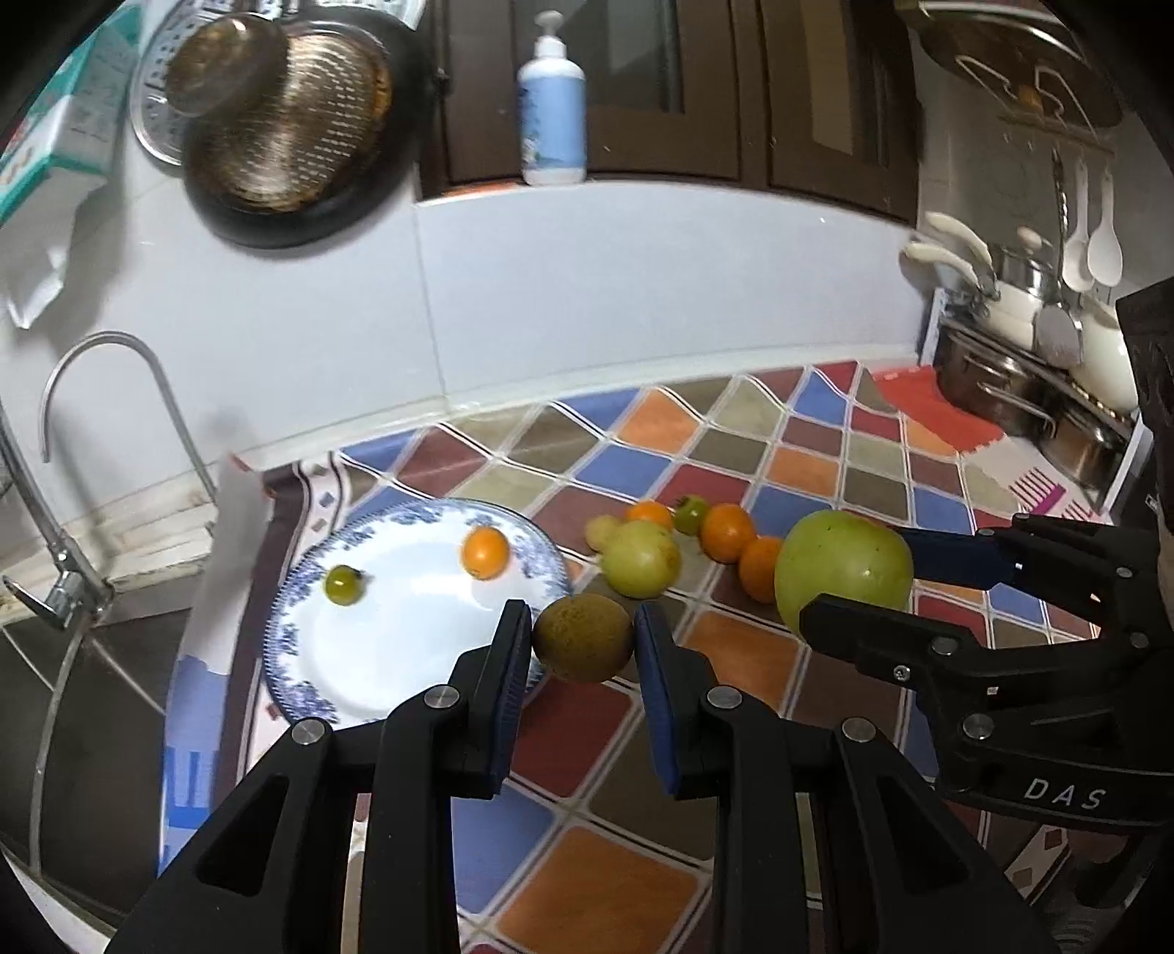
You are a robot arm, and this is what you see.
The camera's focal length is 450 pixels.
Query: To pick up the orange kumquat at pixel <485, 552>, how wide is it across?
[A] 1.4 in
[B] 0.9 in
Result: A
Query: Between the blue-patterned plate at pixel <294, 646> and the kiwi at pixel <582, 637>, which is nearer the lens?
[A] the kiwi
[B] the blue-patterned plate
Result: A
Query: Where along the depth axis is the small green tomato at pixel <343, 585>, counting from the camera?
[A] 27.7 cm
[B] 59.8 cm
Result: A
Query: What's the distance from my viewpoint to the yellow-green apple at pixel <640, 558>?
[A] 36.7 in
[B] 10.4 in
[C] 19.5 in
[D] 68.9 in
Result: B
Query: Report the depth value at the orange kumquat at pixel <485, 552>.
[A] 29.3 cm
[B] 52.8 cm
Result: A
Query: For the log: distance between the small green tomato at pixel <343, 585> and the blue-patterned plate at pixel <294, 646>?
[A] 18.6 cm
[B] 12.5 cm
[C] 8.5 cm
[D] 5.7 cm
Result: D
